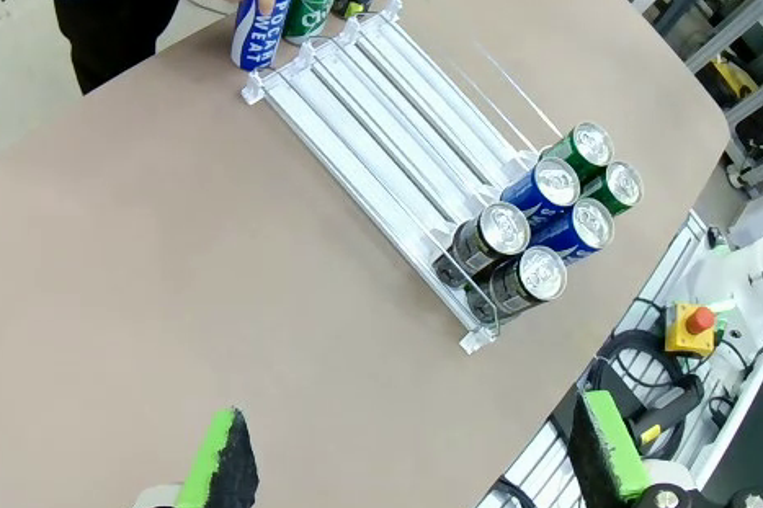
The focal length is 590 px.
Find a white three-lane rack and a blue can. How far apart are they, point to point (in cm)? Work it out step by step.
White three-lane rack: pixel (365, 98), depth ≈ 67.4 cm
Blue can: pixel (548, 191), depth ≈ 54.0 cm
Gap in the image plane ≈ 21.1 cm
Depth gap = 67.4 - 54.0 = 13.4 cm
Distance = sqrt(gap in the image plane^2 + depth gap^2) = sqrt(21.1^2 + 13.4^2) = 25.0 cm
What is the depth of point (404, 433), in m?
0.571
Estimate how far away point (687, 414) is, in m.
0.803
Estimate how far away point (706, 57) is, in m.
1.832
